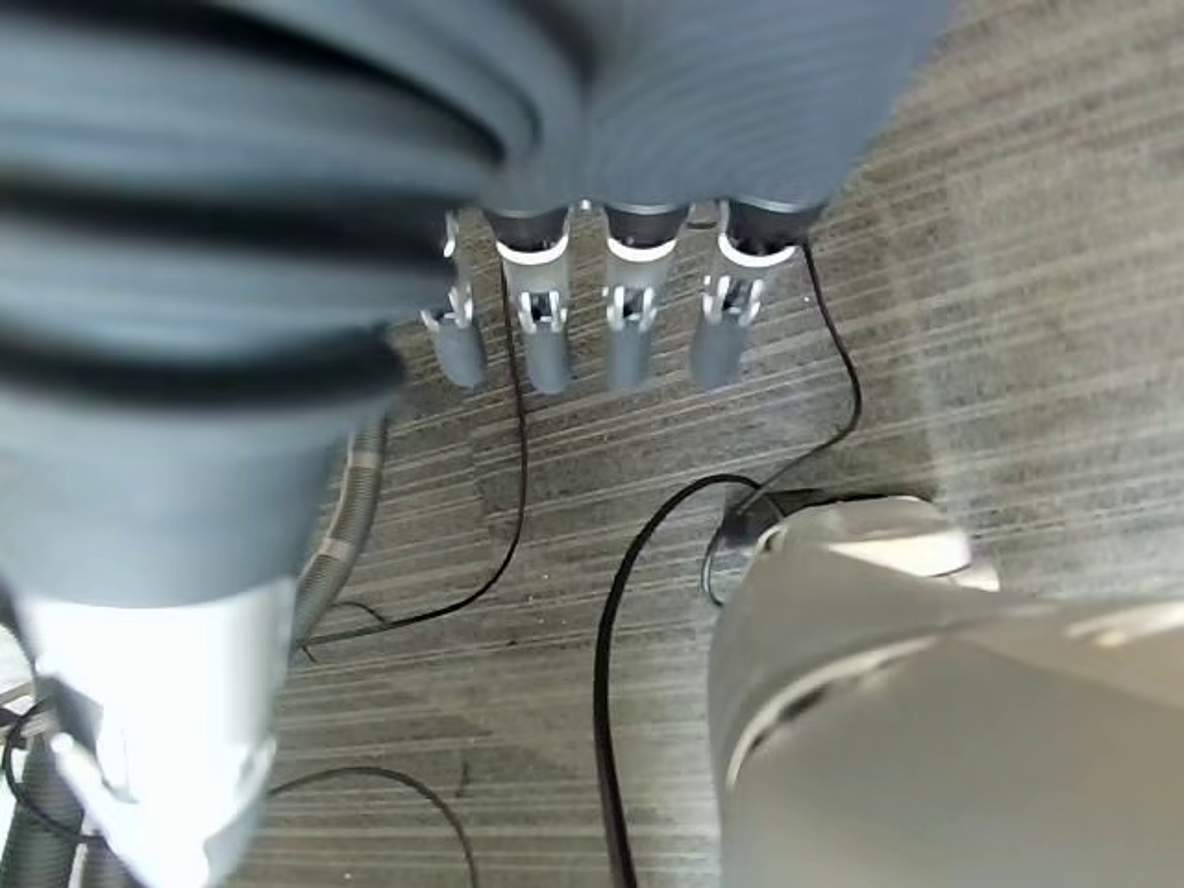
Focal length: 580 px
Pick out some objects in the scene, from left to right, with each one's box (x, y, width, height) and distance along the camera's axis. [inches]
- corrugated grey hose: [0, 0, 585, 455], 1.9 in
- corrugated grey hose: [292, 418, 95, 235], 24.1 in
- beige plastic object: [710, 498, 474, 390], 6.1 in

